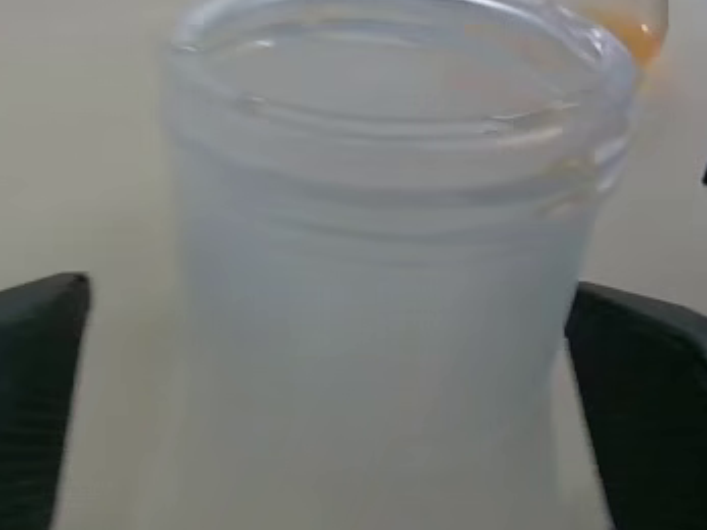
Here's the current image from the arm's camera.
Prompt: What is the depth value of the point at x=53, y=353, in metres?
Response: 0.083 m

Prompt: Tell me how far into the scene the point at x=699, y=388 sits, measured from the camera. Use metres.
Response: 0.074 m

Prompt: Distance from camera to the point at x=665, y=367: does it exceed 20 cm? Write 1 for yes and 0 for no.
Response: 0

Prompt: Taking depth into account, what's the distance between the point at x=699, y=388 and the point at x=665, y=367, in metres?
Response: 0.006 m

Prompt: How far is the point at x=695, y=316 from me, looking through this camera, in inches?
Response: 3.4 in

